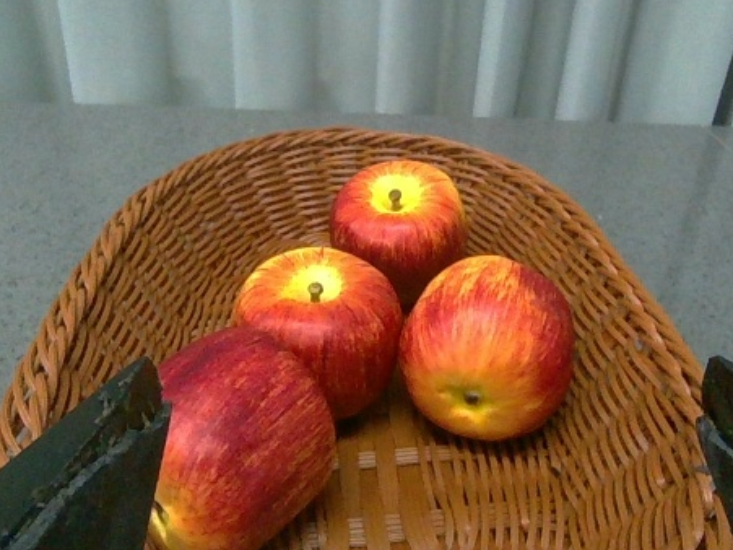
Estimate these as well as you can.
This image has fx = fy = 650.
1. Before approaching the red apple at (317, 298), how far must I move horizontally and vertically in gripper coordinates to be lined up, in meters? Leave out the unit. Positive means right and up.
(-0.026, -0.079)
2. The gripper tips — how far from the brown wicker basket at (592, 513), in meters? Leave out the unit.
0.163
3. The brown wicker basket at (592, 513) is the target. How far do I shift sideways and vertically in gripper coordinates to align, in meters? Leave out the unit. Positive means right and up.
(0.072, -0.129)
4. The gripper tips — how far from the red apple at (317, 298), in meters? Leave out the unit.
0.153
